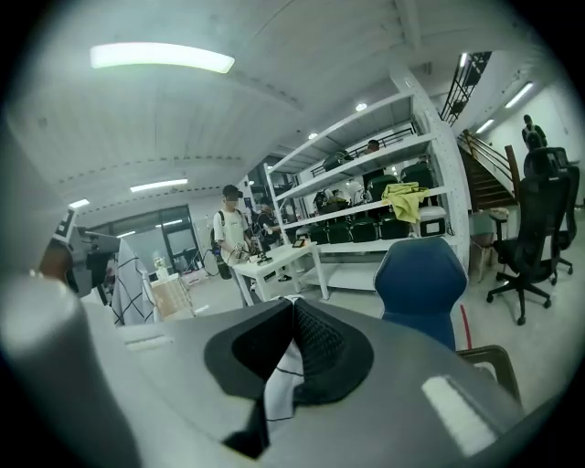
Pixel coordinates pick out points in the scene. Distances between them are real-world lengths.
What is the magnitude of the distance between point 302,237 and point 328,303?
0.99 metres

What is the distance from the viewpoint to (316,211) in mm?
2067

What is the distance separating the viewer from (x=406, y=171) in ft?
3.18

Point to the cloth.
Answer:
(280,388)

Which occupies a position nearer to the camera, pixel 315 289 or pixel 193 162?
pixel 315 289

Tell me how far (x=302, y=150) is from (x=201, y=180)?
3348 millimetres

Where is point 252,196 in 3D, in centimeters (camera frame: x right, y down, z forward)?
(-170.0, -137.0, 525.0)

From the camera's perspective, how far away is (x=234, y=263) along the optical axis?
1450 millimetres

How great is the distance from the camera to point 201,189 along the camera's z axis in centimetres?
395.6

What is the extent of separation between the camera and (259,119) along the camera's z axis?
1893 mm

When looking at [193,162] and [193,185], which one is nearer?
[193,162]

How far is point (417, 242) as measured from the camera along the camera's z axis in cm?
55.1

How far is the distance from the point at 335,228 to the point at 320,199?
0.63 meters

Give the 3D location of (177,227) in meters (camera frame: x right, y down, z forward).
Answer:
(-3.697, -0.135, 3.554)

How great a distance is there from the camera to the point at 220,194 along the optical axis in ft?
14.77

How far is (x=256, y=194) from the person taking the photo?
5.80m

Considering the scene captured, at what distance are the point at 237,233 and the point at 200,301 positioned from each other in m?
2.06

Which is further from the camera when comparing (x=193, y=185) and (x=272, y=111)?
(x=193, y=185)
